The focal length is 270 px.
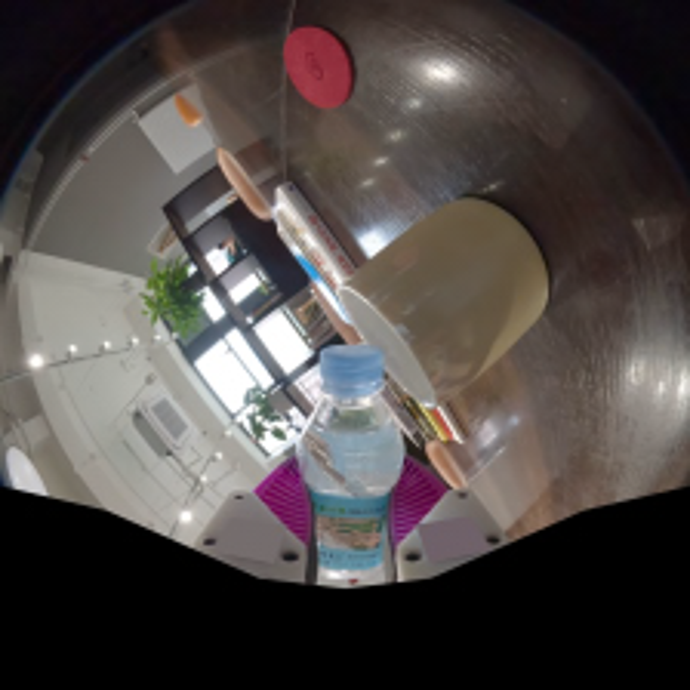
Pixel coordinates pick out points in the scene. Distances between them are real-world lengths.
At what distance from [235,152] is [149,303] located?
1.361 metres

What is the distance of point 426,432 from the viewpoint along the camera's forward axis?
1.669ft

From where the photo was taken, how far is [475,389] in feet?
0.984

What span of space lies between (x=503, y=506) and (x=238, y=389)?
6028 mm

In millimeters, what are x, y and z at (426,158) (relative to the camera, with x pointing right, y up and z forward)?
(49, 114, 130)

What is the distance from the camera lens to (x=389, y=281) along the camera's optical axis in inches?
4.43

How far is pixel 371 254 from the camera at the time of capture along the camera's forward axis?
1.042ft

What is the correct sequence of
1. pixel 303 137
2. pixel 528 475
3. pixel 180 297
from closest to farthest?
pixel 303 137 → pixel 528 475 → pixel 180 297

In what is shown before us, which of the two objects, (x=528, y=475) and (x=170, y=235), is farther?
(x=170, y=235)

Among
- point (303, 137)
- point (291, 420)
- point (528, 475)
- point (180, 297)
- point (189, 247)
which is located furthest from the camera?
point (291, 420)

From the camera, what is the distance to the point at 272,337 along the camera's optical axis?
18.994 feet

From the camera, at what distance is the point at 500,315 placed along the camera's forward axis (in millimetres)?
110

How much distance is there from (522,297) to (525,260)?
19mm

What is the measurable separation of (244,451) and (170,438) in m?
2.905

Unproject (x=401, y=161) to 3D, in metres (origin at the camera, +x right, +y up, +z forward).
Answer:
(0.038, 0.125, 0.151)

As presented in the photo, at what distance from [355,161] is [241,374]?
6125 mm

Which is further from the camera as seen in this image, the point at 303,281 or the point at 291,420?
the point at 291,420

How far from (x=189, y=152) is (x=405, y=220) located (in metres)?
3.811

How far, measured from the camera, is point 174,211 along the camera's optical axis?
4.735ft

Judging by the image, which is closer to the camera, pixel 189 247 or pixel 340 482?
pixel 340 482

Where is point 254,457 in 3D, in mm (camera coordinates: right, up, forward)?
(-2086, -2572, 5483)

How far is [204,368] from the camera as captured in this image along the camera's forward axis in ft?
18.412

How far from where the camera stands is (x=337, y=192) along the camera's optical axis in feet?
0.883
